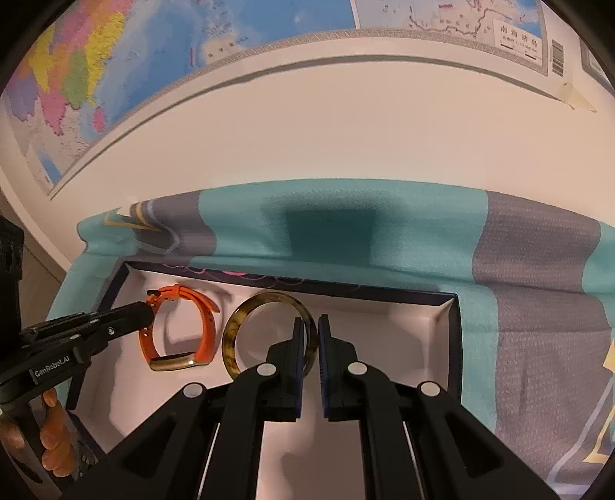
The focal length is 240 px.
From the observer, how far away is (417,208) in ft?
0.52

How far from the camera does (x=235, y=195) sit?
0.20 metres

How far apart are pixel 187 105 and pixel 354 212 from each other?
167mm

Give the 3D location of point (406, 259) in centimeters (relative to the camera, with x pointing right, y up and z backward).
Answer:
(8.2, 0.6, -18.7)

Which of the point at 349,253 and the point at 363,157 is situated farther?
the point at 349,253

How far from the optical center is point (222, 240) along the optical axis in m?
0.24

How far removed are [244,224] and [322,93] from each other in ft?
0.43

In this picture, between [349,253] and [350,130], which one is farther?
[349,253]

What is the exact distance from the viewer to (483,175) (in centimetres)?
13.4

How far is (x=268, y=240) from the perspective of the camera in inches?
8.55

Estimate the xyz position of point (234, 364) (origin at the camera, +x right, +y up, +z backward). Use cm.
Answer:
(-4.6, -6.1, -13.2)

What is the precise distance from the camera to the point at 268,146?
0.548ft

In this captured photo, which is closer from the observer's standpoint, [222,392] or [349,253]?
[222,392]

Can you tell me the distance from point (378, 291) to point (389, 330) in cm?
3.0

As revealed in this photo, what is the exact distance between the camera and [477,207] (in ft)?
0.46

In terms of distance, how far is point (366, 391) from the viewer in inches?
2.62

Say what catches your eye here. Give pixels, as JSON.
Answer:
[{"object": "brown bangle", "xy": [234, 334]}, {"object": "big map", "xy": [115, 57]}]

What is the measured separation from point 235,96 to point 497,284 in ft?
0.81
